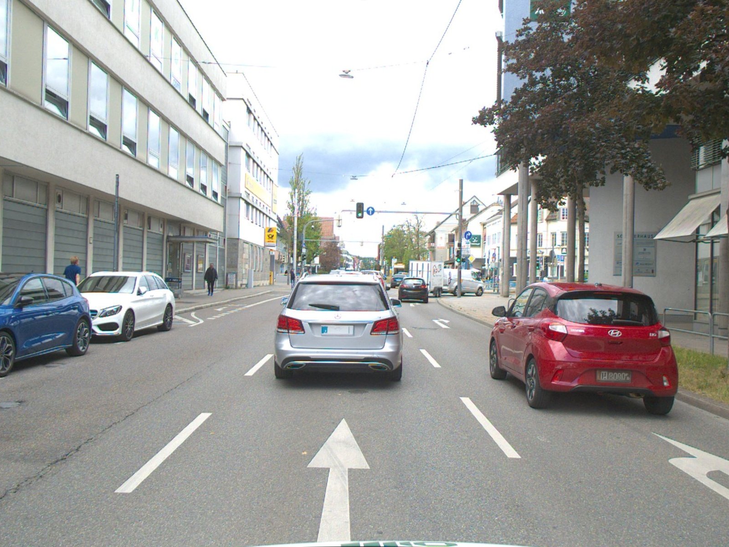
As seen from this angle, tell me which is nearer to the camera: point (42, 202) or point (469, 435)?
point (469, 435)

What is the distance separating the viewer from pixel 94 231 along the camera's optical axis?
26.3 metres

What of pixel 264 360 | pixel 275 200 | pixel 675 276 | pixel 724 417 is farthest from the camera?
pixel 275 200

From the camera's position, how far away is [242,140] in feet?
176

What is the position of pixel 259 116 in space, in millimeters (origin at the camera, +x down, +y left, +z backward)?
(-12725, 8923, -62411)

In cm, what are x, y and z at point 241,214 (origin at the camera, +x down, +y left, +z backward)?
(-407, 900, -5371)

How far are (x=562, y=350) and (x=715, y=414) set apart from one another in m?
2.38

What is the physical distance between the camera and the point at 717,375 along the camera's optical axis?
10963mm

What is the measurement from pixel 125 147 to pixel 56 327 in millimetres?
18503

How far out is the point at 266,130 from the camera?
67.4 m

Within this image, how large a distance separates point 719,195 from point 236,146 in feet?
125

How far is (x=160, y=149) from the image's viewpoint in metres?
32.0

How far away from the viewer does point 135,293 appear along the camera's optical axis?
1667cm

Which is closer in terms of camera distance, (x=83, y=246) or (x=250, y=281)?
(x=83, y=246)

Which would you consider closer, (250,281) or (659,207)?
(659,207)

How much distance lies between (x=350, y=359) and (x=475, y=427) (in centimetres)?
233

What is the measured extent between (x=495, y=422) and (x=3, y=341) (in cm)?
714

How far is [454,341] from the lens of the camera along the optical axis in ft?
57.1

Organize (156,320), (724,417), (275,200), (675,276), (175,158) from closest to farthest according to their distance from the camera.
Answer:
(724,417)
(156,320)
(675,276)
(175,158)
(275,200)

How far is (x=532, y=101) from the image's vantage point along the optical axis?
19.8 meters

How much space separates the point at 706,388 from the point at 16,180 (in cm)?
1808

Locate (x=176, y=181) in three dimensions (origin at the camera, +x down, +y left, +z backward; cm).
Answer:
(-410, 877, -3414)

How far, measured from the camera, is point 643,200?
3001 cm
